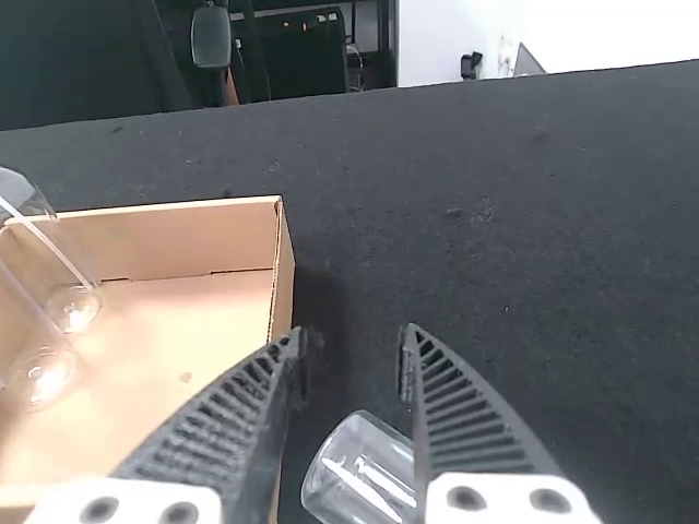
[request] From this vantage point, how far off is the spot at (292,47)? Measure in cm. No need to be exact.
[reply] About 154 centimeters
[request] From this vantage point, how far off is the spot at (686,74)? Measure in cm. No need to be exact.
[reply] About 40 centimeters
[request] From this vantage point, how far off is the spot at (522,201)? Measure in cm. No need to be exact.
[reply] About 31 centimeters
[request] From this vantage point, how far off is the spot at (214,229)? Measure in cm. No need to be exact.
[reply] About 27 centimeters
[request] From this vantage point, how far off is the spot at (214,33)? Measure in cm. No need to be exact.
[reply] About 97 centimeters
